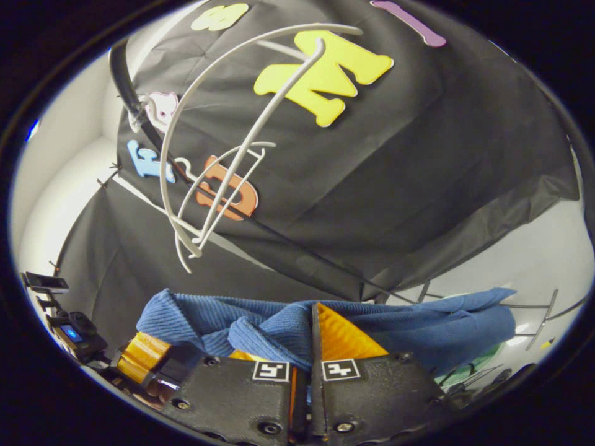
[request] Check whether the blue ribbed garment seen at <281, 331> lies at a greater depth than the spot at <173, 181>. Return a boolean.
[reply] false
